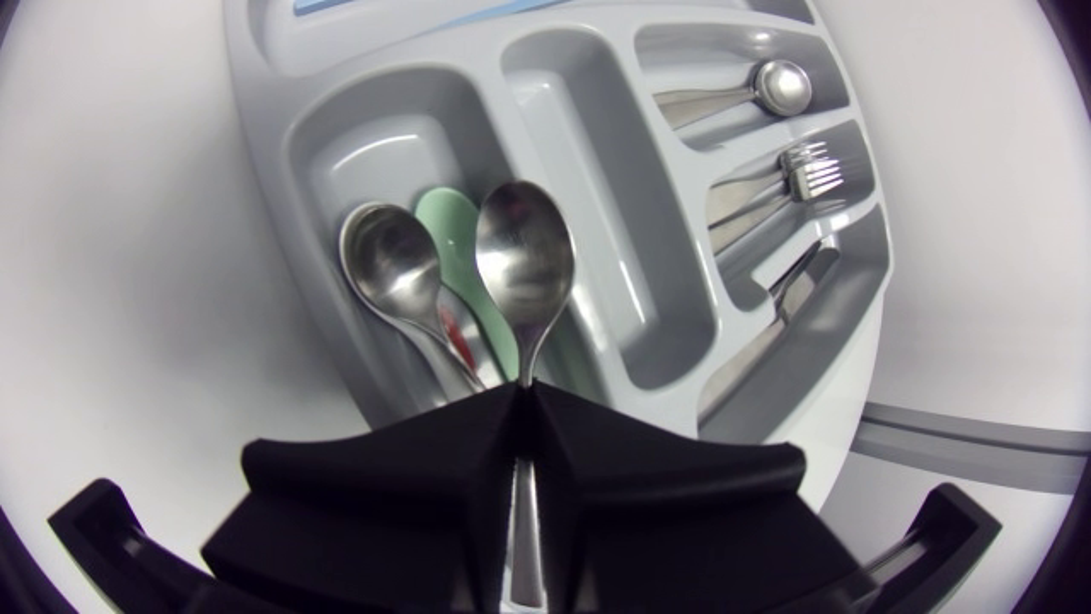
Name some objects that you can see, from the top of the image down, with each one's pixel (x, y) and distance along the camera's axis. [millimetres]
- gray cutlery tray: [558, 98]; 135 mm
- silver metal fork: [732, 210]; 191 mm
- green plastic spoon: [450, 219]; 124 mm

